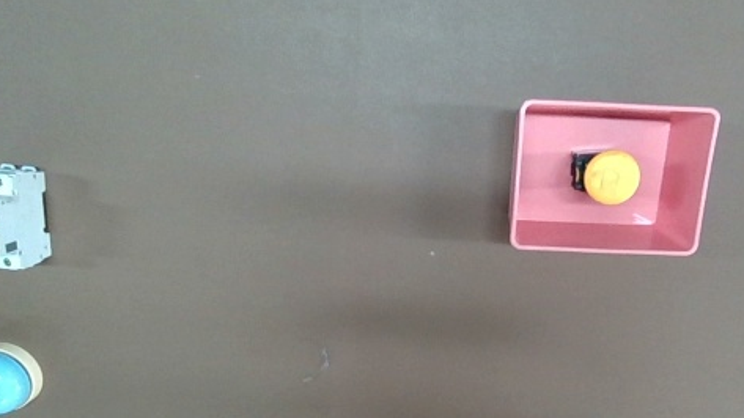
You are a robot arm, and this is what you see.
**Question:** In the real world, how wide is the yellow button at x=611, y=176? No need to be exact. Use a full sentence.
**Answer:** The span of the yellow button at x=611, y=176 from edge to edge is 4 cm.

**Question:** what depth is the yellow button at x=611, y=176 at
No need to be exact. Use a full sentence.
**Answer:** The yellow button at x=611, y=176 appears at a camera distance of 43 cm.

